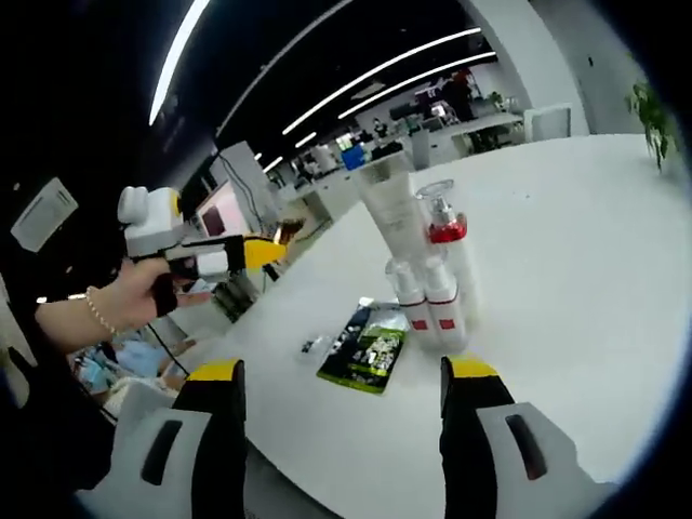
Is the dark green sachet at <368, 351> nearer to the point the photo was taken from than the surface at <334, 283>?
yep

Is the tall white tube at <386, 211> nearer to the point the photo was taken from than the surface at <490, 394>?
nope

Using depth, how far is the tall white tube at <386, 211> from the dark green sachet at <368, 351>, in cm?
roughly 18.3 centimeters

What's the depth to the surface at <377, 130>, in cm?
roughly 525.3 centimeters

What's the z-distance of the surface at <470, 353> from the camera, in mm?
roughly 209 millimeters

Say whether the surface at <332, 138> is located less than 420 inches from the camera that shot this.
yep

